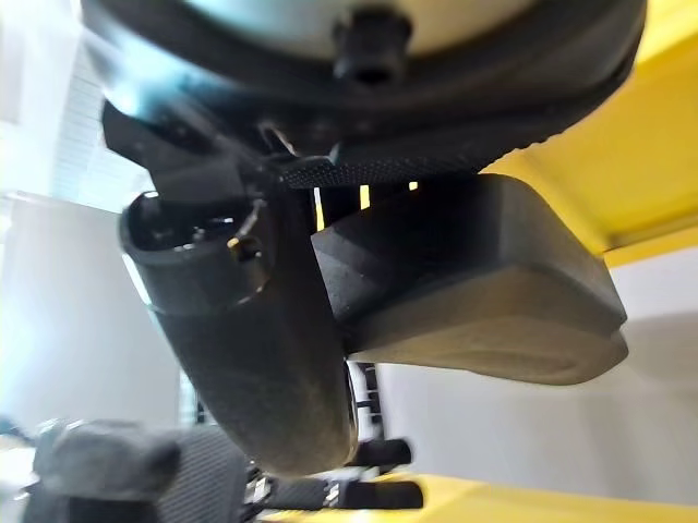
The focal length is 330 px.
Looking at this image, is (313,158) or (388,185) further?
(388,185)

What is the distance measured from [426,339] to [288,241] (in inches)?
1.87

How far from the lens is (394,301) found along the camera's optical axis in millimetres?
84

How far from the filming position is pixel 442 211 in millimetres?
92

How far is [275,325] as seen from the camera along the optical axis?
6.4 cm

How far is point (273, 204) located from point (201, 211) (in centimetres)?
1.3

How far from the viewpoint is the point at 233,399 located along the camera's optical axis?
7.5 centimetres

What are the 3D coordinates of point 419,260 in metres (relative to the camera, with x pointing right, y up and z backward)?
(0.019, 0.003, -0.086)

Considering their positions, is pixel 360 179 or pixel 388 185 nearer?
pixel 360 179

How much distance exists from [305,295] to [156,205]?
34 mm

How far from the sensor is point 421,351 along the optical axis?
94mm

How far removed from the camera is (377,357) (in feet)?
0.30

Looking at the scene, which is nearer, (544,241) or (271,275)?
(271,275)

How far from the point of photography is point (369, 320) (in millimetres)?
85

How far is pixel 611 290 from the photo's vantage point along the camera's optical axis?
0.11 metres

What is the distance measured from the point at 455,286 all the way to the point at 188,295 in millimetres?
59

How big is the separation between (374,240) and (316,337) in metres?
0.04

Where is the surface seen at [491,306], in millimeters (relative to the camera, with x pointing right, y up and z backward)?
(36, -9, -82)

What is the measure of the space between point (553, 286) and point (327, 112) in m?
0.07

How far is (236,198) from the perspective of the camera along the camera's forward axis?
2.37 inches

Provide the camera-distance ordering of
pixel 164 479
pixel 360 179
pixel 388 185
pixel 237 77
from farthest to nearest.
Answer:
pixel 164 479 > pixel 388 185 > pixel 360 179 > pixel 237 77

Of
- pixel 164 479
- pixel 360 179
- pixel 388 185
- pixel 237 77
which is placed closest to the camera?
pixel 237 77

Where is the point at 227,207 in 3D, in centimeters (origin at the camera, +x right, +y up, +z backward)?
(-2.2, 1.2, -6.1)
